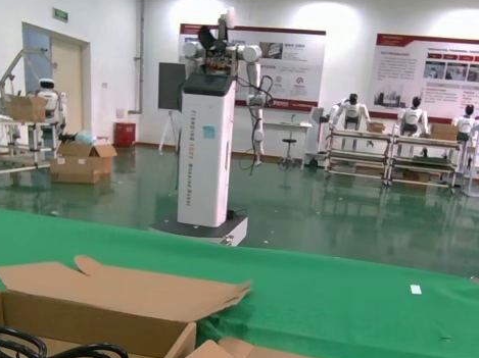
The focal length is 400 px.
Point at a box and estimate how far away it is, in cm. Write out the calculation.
Pixel: (79, 164)
Edge pixels: (53, 161), (112, 166)
Size in pixels = √((112 − 53)² + (166 − 161)²) = 59 px
Physical size ≈ 69.9 cm
Distance from the camera = focal length × physical size / size in pixels = 400 × 69.9 / 59 = 473.9 cm
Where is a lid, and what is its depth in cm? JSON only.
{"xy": [177, 298], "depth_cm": 57.1}
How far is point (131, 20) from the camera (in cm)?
678.4
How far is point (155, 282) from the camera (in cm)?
63.7
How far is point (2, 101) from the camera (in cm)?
484.8
